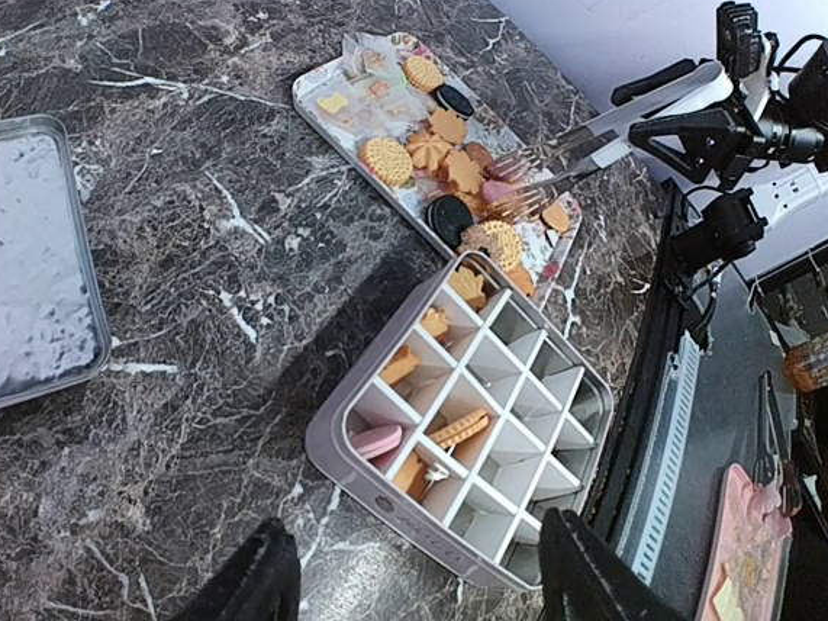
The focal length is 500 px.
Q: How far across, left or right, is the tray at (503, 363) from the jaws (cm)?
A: 6.3 cm to the right
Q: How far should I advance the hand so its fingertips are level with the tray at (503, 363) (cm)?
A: 22.7 cm
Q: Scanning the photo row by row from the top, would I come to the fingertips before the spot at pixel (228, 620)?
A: yes
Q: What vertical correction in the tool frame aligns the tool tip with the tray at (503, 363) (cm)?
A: 10.9 cm down
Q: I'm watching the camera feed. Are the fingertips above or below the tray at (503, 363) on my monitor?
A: below
